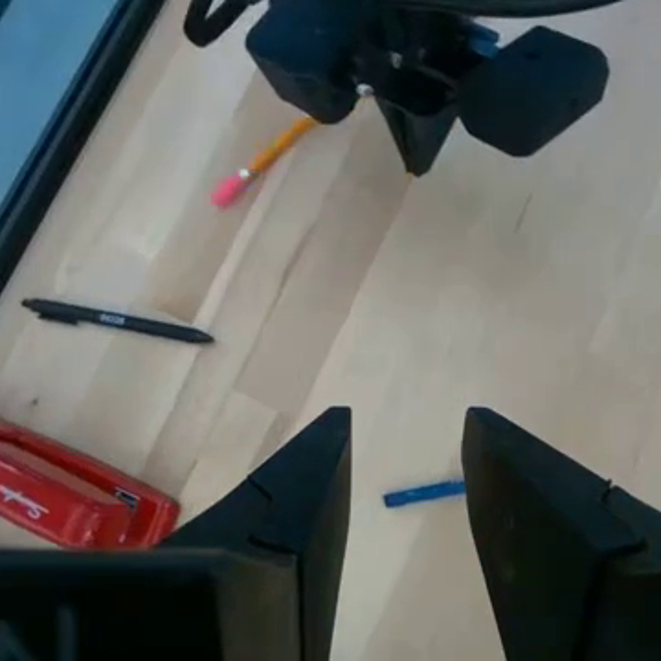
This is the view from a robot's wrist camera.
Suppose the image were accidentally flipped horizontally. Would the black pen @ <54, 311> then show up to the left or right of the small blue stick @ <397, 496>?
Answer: Right.
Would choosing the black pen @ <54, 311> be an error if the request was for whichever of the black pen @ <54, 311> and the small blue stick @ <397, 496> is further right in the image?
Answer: Yes.
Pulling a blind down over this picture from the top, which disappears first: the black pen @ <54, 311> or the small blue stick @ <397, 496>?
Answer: The black pen.
